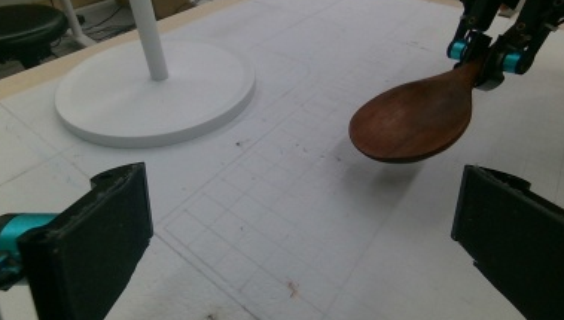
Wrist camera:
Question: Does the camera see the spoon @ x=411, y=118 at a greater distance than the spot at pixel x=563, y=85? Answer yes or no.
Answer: No

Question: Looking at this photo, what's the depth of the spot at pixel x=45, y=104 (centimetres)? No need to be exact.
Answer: About 32 cm.

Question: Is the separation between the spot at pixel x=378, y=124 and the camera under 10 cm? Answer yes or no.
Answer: No

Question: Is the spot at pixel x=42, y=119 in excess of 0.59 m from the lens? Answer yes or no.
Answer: No

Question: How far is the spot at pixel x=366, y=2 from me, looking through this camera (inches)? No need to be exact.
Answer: The depth is 22 in.

